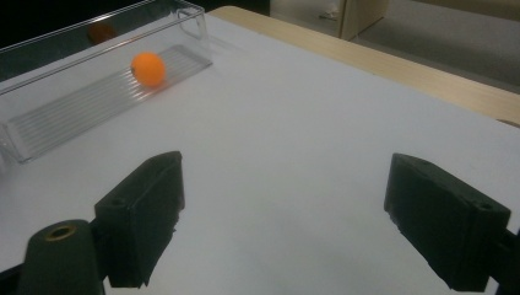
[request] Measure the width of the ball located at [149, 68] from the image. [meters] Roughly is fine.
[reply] Around 0.04 m across.
